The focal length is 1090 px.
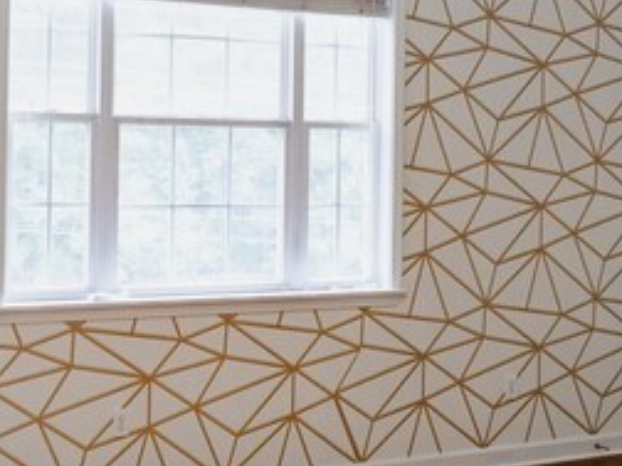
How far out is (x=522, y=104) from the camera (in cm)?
549

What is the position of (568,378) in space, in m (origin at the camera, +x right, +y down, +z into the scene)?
(1.27, 0.72, 5.77)

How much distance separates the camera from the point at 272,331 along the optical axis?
190 inches

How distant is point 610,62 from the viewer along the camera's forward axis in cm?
580

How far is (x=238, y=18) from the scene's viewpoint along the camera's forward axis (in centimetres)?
475

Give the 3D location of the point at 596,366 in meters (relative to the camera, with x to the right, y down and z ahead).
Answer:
(1.42, 0.66, 5.86)

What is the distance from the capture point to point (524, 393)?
18.4ft

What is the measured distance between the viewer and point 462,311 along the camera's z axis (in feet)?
17.6

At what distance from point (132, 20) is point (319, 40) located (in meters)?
0.93

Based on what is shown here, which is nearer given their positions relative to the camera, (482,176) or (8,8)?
(8,8)

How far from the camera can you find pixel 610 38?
19.0 feet

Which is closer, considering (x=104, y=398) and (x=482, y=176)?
(x=104, y=398)

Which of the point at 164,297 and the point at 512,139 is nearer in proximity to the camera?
the point at 164,297

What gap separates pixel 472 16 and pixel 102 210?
2.07m

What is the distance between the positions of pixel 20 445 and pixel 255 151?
1612 mm

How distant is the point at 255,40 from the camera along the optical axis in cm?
481

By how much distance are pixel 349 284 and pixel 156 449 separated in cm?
119

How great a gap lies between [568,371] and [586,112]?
1.31 m

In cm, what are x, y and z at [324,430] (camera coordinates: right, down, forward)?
(5, 88, 501)

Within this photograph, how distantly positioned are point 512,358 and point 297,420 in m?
1.22

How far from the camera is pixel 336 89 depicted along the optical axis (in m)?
5.05
